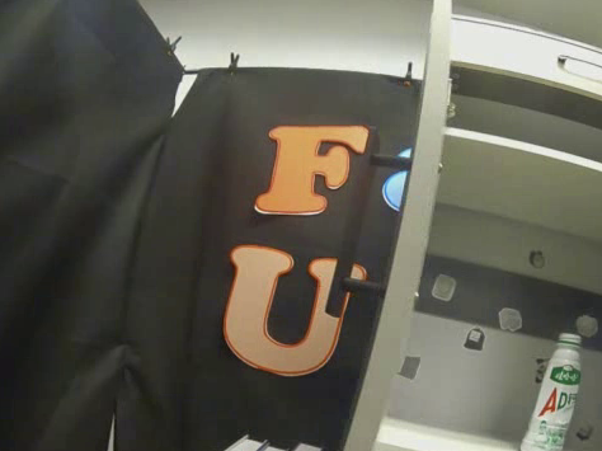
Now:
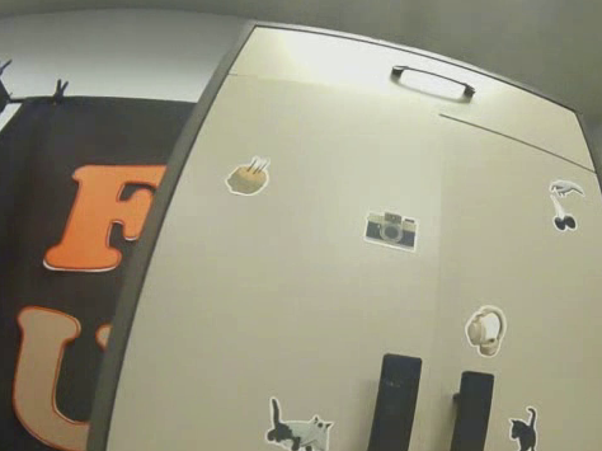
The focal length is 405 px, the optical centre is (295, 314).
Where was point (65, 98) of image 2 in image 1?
[240, 69]
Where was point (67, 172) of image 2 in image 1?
[263, 131]
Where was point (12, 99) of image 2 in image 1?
[187, 71]
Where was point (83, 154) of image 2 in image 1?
[273, 116]
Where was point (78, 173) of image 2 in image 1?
[274, 132]
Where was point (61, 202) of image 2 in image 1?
[263, 157]
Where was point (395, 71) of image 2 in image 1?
[560, 60]
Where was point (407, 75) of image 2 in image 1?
[569, 63]
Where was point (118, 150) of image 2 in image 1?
[307, 113]
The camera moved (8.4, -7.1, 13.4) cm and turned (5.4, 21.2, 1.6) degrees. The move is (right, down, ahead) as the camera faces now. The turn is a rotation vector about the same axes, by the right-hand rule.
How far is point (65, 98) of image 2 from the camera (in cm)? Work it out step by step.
Same point in image 1: (240, 69)
Lens distortion: too large to triangulate
Depth by eye ≈ 89.2 cm
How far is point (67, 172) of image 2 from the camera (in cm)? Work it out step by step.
Same point in image 1: (263, 131)
Lens distortion: too large to triangulate
Depth by eye ≈ 82.8 cm
